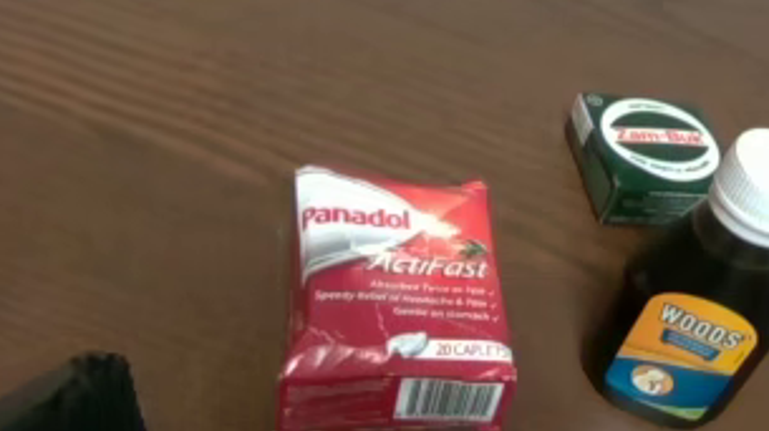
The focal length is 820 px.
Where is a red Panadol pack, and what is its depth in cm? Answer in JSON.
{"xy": [397, 364], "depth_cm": 23.8}
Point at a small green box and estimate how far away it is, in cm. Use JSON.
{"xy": [644, 144], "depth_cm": 36.1}
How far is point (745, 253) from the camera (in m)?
0.233
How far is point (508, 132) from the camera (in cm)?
39.2
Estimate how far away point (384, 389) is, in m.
0.241
